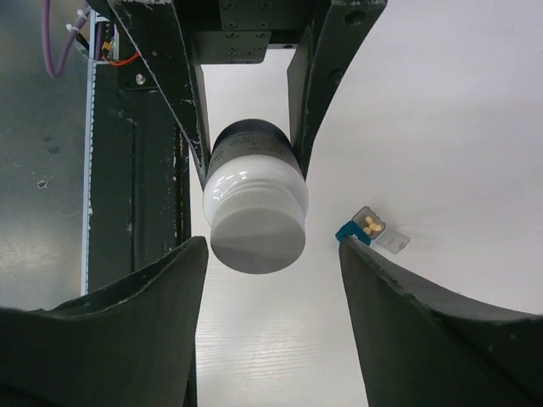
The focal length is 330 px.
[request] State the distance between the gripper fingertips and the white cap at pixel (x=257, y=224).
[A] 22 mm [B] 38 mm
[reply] [A] 22 mm
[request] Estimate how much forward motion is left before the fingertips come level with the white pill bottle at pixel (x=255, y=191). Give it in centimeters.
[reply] 0.6 cm.
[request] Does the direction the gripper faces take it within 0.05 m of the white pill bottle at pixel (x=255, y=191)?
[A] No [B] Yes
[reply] [B] Yes
